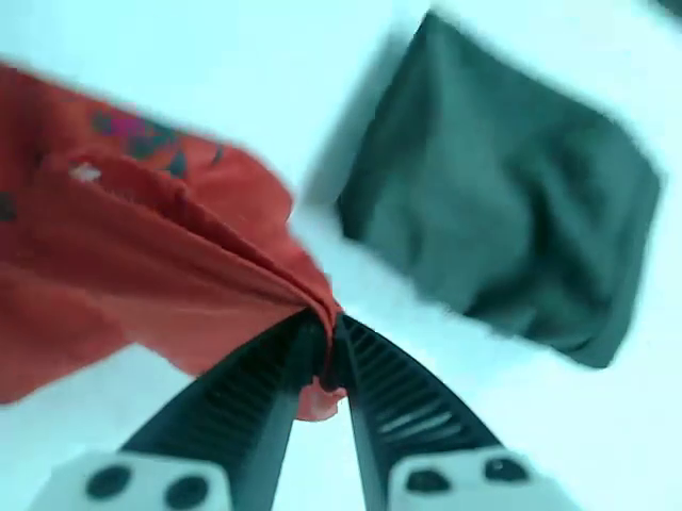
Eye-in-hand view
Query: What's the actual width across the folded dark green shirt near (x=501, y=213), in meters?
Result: 0.176 meters.
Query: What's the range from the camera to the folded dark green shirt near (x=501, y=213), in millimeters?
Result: 255 millimeters.
